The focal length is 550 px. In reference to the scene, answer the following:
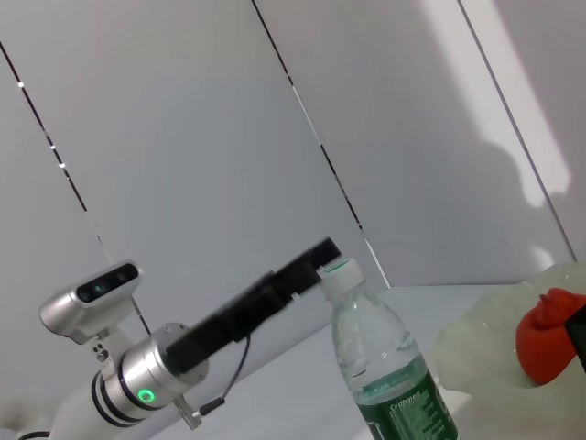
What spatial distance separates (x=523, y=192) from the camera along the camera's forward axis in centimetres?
66.6

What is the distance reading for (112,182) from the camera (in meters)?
0.849

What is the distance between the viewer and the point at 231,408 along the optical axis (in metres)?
0.787

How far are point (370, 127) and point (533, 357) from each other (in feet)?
1.542

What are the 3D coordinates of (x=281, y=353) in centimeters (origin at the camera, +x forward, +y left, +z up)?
(92.8, 3.0, -22.1)

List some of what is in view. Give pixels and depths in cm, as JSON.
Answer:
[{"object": "bottle", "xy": [390, 367], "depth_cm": 39.1}, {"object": "plate", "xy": [485, 357], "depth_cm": 52.0}, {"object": "fruit", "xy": [549, 335], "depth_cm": 45.1}]

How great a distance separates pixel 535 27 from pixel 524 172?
168 mm

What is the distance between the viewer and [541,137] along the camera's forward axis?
0.610m

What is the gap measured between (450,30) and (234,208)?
0.437 meters

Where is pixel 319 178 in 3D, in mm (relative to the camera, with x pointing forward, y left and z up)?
(975, -35, 76)

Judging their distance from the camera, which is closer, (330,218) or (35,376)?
(35,376)

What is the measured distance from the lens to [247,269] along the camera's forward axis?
917mm

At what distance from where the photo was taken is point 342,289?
1.324 ft

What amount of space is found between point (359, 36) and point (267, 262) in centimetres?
38.7

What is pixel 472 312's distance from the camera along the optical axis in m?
0.554

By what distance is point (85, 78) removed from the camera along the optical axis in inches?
33.27

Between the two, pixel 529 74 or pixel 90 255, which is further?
pixel 90 255

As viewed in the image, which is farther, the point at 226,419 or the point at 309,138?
the point at 309,138
